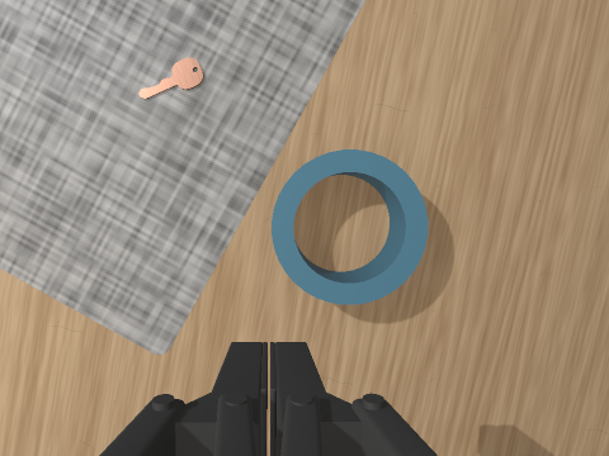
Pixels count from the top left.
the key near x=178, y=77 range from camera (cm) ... 35.0
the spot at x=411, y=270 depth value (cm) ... 32.4
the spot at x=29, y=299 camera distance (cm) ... 36.1
